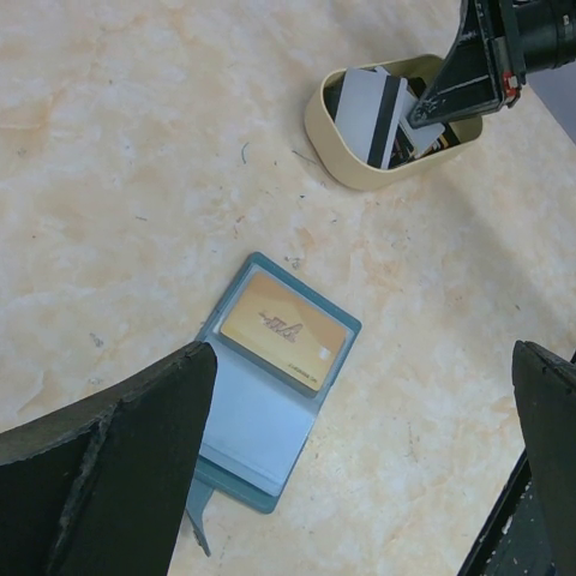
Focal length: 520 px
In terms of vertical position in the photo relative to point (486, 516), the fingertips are further up.
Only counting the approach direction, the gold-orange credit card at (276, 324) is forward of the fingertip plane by 5.7 inches.
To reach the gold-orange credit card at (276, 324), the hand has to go left.
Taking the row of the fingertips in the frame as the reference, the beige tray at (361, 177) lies above it.
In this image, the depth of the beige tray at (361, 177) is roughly 17.8 inches.
